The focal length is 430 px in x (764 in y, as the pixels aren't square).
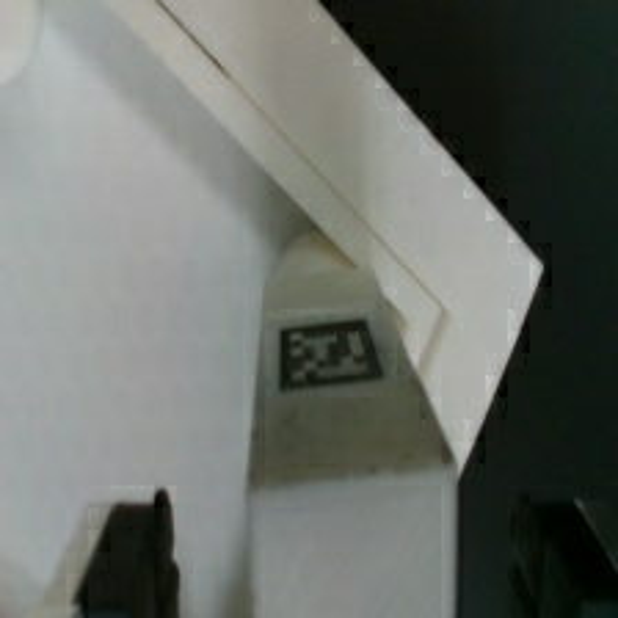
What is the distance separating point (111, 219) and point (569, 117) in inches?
6.11

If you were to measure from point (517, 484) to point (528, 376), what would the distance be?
0.025 metres

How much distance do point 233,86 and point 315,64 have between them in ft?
0.072

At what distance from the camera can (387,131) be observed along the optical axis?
4.71 inches

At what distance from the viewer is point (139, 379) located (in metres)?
0.153

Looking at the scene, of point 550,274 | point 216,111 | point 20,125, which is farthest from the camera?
point 550,274

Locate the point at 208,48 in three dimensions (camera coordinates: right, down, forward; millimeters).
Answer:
(-27, -37, 113)

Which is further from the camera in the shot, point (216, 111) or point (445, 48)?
point (445, 48)

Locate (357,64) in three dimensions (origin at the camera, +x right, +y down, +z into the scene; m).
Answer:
(0.012, -0.036, 0.116)

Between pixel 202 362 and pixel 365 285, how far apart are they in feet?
0.215

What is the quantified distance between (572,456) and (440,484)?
0.452 ft

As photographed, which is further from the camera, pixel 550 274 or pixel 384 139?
pixel 550 274

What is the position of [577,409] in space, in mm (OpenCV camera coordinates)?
(102, 23, 168)

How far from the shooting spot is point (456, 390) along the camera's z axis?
135 mm

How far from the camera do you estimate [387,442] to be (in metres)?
0.067

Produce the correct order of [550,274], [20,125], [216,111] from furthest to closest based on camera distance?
[550,274]
[20,125]
[216,111]

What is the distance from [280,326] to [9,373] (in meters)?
0.108

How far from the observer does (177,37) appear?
0.364ft

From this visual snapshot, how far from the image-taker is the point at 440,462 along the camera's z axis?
0.209 feet

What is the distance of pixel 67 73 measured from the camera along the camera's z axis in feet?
0.442

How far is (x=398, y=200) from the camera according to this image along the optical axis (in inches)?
4.86

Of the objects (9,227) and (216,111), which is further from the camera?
(9,227)

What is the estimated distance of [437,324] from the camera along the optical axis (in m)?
0.132
